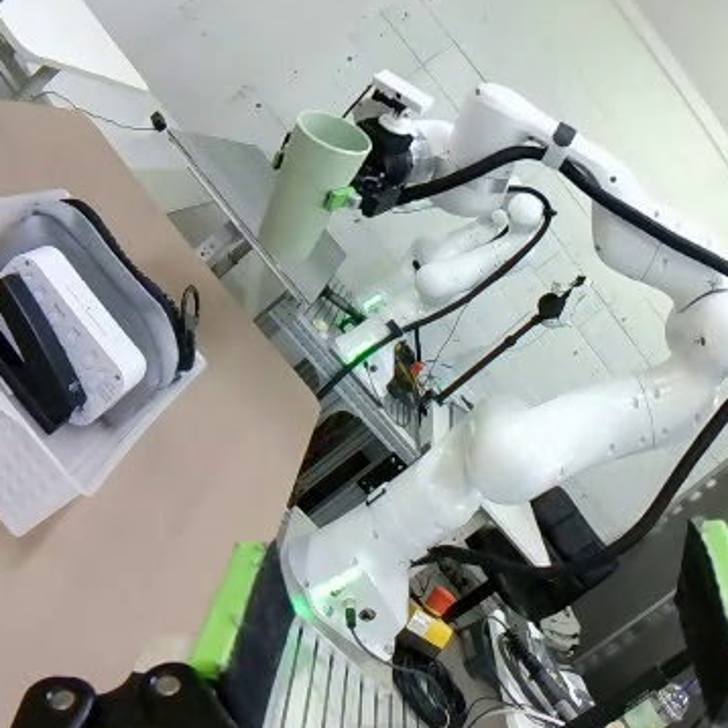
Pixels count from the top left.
<question>Tell me whether the cup at 310,186 needs to go down or up in the image to reach the pouch at 153,304.
1: down
2: up</question>
<answer>1: down</answer>
<question>Is the measured width of the cup at 310,186 below 5.3 inches?
1: Yes
2: No</question>
<answer>1: Yes</answer>
<question>Relative to the pouch at 153,304, where is the box at 84,320 along the camera's left/right, up/down and forward/back axes?
1: left 1.3 inches / down 0.6 inches / back 2.3 inches
2: right 1.3 inches / down 0.6 inches / back 2.3 inches</question>
<answer>1: left 1.3 inches / down 0.6 inches / back 2.3 inches</answer>
<question>The cup at 310,186 stays where it is. Does the stapler at 7,344 need to move up or down in the image to get there?
1: up
2: down</question>
<answer>1: up</answer>
<question>Which way across the photo must the stapler at 7,344 be dragged so that it reaches the pouch at 153,304? Select right or left.
1: right
2: left</question>
<answer>1: right</answer>
<question>Which way along the image's horizontal axis does the pouch at 153,304 need to go to meet the cup at 310,186? Select left or right.
1: left
2: right</question>
<answer>2: right</answer>
